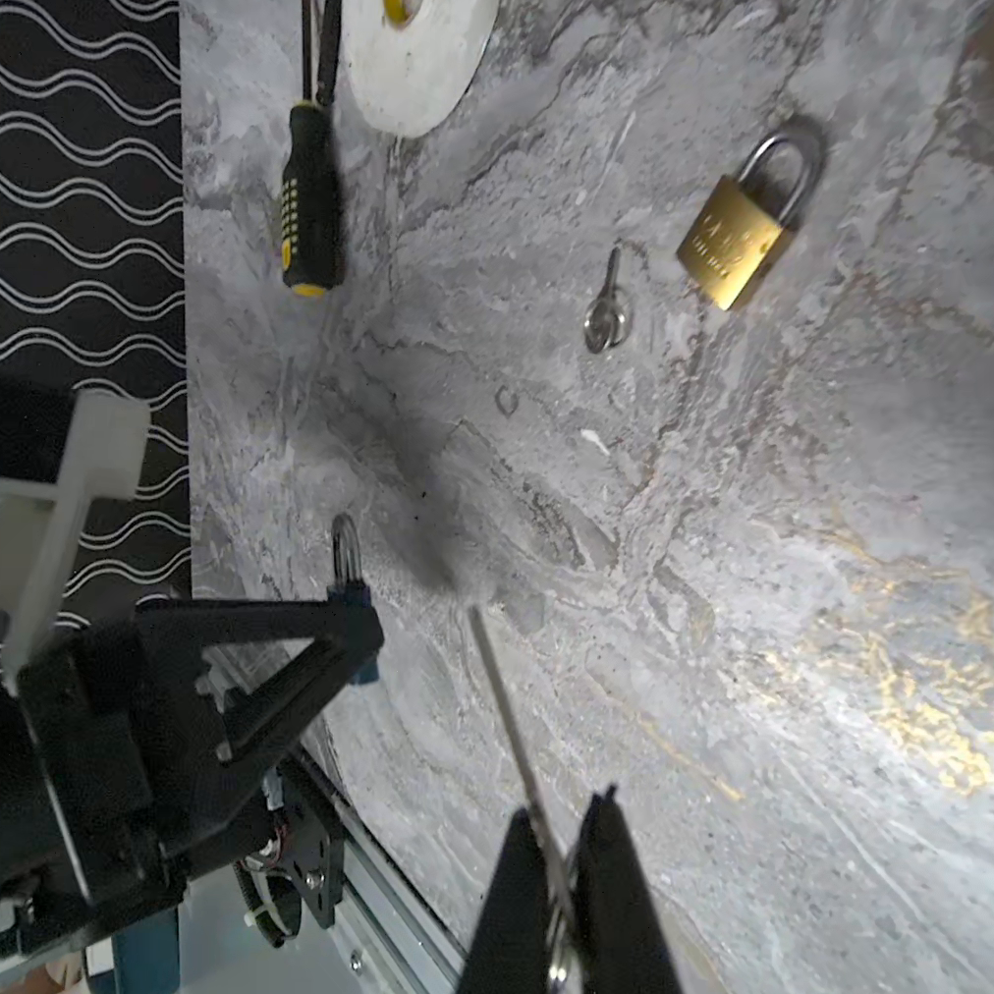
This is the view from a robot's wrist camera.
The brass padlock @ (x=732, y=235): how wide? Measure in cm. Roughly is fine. About 2 cm
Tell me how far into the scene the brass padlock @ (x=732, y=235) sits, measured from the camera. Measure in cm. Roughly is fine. About 17 cm
